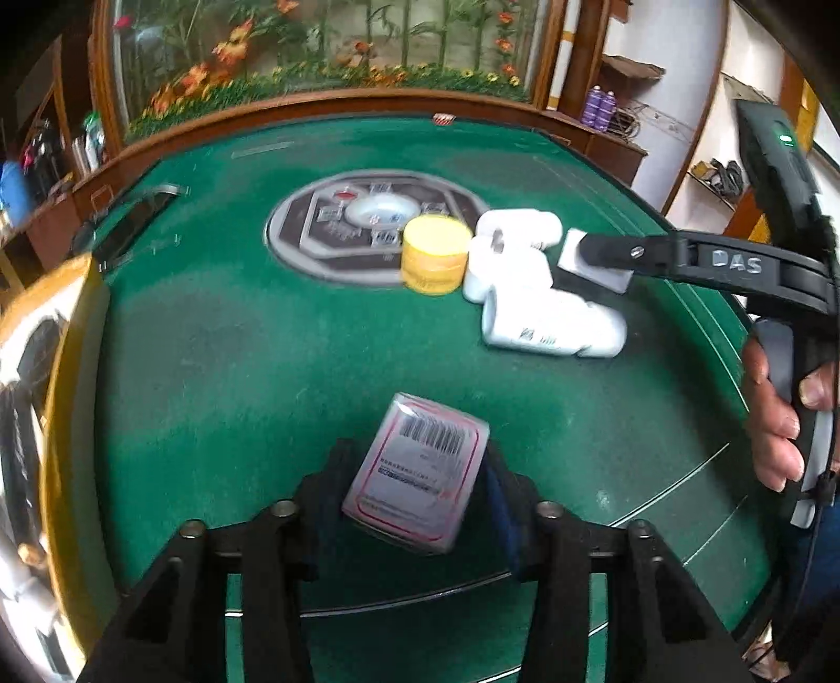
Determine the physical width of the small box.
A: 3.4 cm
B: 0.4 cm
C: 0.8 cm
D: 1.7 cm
A: 3.4 cm
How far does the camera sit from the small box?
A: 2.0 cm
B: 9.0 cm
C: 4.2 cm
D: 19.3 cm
B: 9.0 cm
